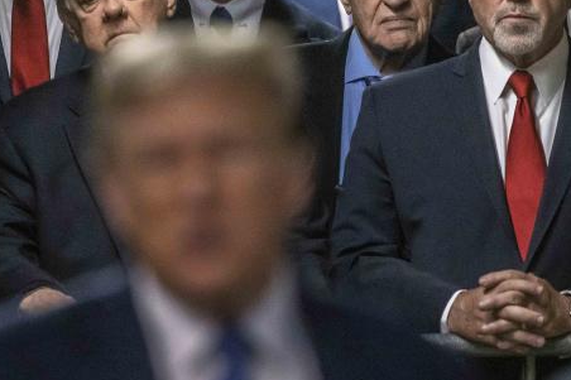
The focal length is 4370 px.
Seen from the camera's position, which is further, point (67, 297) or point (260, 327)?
point (67, 297)

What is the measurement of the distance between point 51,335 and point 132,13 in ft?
20.4

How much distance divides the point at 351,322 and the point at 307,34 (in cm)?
798

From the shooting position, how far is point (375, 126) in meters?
10.4

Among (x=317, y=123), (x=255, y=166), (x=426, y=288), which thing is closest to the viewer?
(x=255, y=166)

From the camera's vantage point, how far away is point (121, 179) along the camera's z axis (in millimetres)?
4811

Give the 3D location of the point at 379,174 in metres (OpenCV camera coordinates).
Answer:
(0.22, -0.04, 10.35)

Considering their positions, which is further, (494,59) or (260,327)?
(494,59)

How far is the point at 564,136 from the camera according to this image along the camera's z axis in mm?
10314

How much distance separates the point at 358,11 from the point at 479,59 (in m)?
1.52

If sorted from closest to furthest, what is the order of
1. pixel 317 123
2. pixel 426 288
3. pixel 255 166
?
1. pixel 255 166
2. pixel 426 288
3. pixel 317 123

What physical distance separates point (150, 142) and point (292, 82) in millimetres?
258

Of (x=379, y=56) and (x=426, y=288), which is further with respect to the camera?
(x=379, y=56)

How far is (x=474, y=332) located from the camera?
9.45 m

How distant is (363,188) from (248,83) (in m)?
5.50

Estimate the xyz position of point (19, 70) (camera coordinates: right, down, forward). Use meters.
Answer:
(-0.76, -0.34, 12.55)

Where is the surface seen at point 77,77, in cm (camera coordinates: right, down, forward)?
(-53, -29, 1112)

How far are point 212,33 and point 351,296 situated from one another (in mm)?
5073

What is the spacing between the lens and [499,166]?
1030cm

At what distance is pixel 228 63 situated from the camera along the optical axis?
4.81 meters

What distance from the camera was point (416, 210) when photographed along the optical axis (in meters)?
10.2

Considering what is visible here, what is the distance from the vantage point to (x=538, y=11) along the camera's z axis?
10.7 m

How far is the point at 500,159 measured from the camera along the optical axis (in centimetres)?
1035
